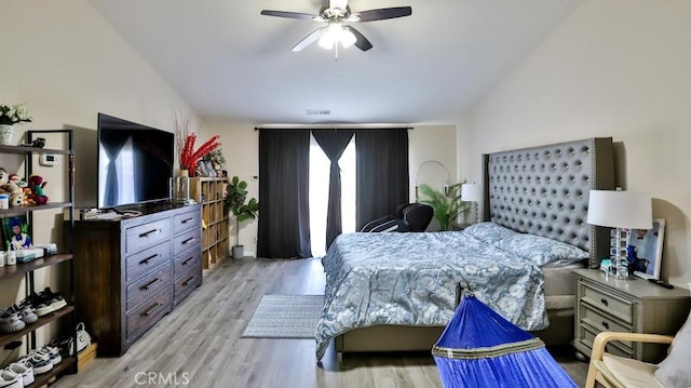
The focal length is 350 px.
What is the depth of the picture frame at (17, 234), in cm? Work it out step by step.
Opposite edges: (12, 216), (19, 249)
Physical span ≈ 21.1 cm
Span in pixels = √((19 - 12)² + (249 - 216)²) = 34 px
Depth = focal length · physical span / span in pixels = 350 · 21.1 / 34 = 217.2 cm
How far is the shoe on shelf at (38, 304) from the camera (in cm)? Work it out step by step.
Opposite edges: (19, 304), (51, 304)
Physical span ≈ 20.6 cm
Span in pixels = 51 - 19 = 32 px
Depth = focal length · physical span / span in pixels = 350 · 20.6 / 32 = 225.3 cm
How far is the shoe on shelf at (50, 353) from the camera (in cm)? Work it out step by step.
Opposite edges: (39, 348), (61, 361)
Physical span ≈ 16.4 cm
Span in pixels = √((61 - 39)² + (361 - 348)²) = 26 px
Depth = focal length · physical span / span in pixels = 350 · 16.4 / 26 = 220.8 cm
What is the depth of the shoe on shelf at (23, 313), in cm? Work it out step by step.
Opposite edges: (12, 304), (34, 322)
Physical span ≈ 16.9 cm
Span in pixels = √((34 - 12)² + (322 - 304)²) = 28 px
Depth = focal length · physical span / span in pixels = 350 · 16.9 / 28 = 211.2 cm
